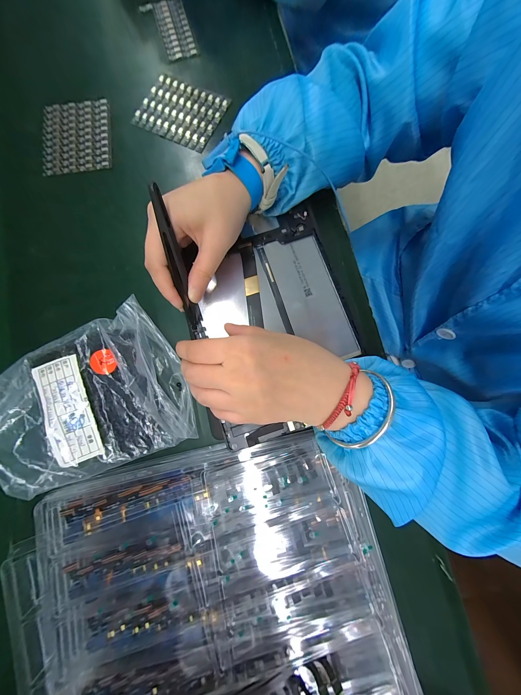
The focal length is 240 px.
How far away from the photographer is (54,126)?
0.940 feet

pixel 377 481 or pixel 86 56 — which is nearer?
pixel 377 481

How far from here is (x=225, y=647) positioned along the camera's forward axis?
17.5 centimetres

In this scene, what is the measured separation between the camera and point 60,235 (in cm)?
27.0

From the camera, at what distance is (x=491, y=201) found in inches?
7.80

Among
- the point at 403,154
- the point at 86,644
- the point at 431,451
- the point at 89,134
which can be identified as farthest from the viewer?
the point at 89,134

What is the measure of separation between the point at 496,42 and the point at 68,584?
0.491m

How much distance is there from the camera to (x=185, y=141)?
0.943 feet

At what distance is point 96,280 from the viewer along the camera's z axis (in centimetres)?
25.8

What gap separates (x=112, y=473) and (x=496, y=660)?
2.125 ft

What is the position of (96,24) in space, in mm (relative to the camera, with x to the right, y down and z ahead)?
(-216, -426, 312)

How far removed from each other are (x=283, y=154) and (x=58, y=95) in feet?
1.028

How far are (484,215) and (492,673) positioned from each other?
651mm

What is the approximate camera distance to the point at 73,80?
11.07 inches

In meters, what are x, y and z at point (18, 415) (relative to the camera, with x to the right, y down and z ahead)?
(-0.207, 0.059, 0.203)

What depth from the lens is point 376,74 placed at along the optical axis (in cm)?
20.6

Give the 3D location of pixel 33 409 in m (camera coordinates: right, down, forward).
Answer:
(-0.201, 0.055, 0.209)

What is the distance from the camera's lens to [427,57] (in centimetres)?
18.5

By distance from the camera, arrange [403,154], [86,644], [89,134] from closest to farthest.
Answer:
[86,644], [403,154], [89,134]

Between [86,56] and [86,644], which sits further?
[86,56]

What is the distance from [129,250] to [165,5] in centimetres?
34.9

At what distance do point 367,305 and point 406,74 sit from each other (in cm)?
18.9

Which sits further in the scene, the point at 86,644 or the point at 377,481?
the point at 86,644
